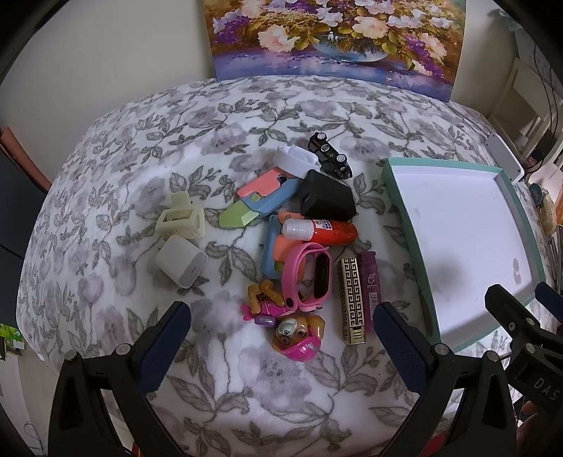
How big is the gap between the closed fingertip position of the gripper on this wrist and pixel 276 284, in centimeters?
7.7

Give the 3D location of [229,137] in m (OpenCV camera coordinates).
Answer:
(-0.078, -0.160, 0.298)

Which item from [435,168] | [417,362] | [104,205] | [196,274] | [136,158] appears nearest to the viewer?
[417,362]

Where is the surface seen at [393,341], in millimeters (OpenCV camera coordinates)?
(53, 47, 84)

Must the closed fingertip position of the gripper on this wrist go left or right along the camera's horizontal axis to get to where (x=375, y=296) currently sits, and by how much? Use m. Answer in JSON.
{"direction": "right", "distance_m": 0.090}

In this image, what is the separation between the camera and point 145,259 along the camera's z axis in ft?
0.746

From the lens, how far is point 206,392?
0.543 ft

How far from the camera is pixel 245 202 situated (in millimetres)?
228

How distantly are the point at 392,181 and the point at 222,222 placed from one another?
7.83 inches

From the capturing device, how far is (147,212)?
25.5cm

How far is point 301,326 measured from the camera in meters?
0.165

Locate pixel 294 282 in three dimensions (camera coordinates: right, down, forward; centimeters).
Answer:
(1.1, 3.2, 16.8)

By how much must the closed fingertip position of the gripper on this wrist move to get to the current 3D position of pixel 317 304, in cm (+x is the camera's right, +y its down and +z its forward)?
(3.3, 2.0, 5.2)

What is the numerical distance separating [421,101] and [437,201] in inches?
12.14

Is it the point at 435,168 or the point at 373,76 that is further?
the point at 373,76

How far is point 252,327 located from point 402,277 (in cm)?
16.1

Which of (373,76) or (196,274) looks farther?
(373,76)

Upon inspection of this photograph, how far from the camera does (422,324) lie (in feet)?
0.588

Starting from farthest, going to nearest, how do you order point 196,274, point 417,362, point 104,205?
1. point 104,205
2. point 196,274
3. point 417,362

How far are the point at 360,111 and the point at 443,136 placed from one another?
6.84 inches

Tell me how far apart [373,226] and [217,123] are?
296mm

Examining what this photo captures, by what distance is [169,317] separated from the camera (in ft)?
0.281

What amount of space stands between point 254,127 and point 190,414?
0.390 m

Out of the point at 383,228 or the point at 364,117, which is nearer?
the point at 383,228

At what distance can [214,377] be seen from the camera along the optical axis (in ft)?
0.565

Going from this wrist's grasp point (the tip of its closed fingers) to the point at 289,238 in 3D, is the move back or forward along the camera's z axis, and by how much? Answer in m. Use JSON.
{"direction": "forward", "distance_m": 0.060}

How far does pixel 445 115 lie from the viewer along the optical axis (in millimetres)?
321
